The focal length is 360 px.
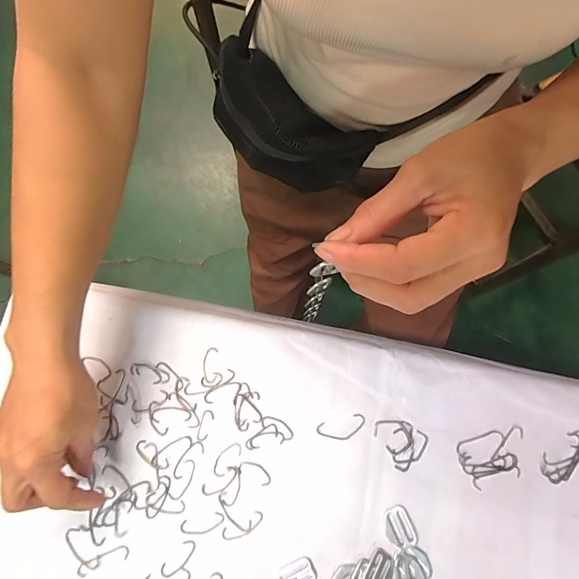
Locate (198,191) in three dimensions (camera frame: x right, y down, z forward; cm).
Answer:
(-30.8, -33.2, 122.6)

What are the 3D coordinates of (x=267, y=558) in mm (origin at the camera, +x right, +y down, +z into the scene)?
(-20, 236, 318)

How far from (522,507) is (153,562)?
33.0cm

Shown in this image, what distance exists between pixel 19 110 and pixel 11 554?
0.368 metres

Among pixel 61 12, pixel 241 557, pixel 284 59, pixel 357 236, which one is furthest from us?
pixel 284 59

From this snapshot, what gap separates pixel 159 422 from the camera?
0.342 metres

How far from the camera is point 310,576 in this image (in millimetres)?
314

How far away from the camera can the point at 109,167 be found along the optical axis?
276 mm

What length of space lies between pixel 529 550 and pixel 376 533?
0.137 meters

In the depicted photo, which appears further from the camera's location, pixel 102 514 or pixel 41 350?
pixel 102 514

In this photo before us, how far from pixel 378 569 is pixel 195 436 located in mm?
197

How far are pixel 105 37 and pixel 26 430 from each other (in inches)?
10.58

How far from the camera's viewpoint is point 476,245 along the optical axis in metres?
0.163

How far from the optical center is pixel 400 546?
317mm

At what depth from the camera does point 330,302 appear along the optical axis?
111.7 cm

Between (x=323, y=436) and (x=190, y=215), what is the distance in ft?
3.336

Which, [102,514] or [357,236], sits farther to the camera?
[102,514]

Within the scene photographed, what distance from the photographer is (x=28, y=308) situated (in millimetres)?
251

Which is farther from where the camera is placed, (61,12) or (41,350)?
(41,350)

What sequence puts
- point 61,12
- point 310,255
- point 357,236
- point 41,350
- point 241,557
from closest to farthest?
point 357,236
point 61,12
point 41,350
point 241,557
point 310,255

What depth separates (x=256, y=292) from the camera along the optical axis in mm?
937

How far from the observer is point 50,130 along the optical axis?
24.0 centimetres

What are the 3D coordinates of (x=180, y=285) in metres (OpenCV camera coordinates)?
(-0.358, -0.013, 1.192)
